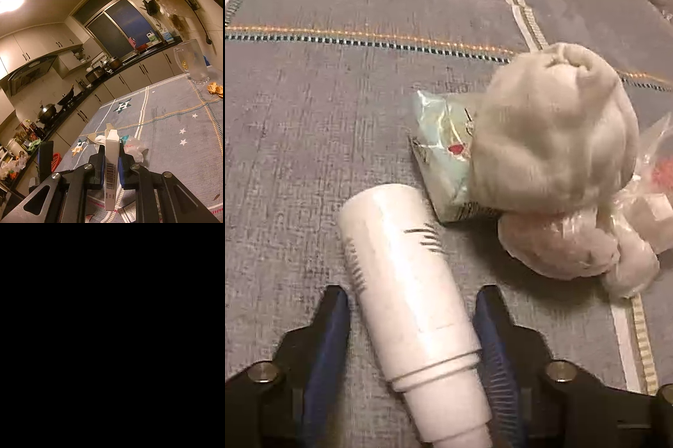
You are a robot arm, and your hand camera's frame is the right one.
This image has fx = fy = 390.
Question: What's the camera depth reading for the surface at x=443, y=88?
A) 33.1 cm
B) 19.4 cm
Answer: B)

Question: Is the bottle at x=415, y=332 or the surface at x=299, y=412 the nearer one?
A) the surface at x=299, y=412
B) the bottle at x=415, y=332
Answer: A)

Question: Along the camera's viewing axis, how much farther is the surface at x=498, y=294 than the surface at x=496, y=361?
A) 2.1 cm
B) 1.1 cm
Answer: A)

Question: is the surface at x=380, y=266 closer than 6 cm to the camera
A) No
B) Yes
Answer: A)

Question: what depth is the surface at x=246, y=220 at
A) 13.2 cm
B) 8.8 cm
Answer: A)

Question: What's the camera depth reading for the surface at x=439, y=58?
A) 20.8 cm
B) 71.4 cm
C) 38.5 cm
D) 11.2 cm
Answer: A)

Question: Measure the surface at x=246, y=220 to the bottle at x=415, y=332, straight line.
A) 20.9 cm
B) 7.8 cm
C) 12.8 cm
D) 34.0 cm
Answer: B)

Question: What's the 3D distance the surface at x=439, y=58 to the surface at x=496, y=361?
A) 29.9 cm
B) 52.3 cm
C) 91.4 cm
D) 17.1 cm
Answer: D)

